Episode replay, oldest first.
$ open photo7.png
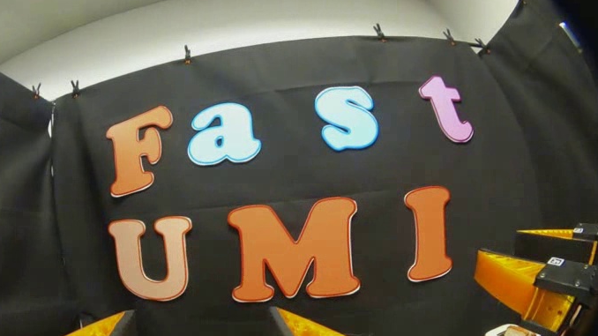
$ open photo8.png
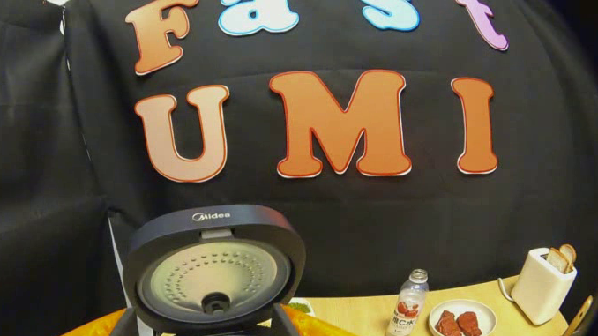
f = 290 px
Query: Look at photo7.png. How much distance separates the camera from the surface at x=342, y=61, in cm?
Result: It's roughly 98.1 cm from the lens.
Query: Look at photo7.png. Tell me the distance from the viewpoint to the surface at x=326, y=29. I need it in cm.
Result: Depth: 148.0 cm.
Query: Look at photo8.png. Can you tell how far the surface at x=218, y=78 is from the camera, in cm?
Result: That's 74.3 cm.
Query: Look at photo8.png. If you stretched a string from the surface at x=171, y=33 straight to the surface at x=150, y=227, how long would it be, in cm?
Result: roughly 78.9 cm
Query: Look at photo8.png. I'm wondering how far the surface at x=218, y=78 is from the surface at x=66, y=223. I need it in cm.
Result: Approximately 68.4 cm.
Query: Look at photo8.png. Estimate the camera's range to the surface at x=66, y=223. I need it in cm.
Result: Roughly 61.1 cm.
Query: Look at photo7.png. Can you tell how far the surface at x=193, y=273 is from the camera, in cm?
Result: That's 72.8 cm.
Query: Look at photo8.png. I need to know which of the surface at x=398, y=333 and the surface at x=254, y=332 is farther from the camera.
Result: The surface at x=398, y=333, it's more distant.
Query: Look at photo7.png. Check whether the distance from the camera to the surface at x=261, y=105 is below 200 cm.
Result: Yes.
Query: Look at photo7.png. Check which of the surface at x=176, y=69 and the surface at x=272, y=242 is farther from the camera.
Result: That's the surface at x=176, y=69.
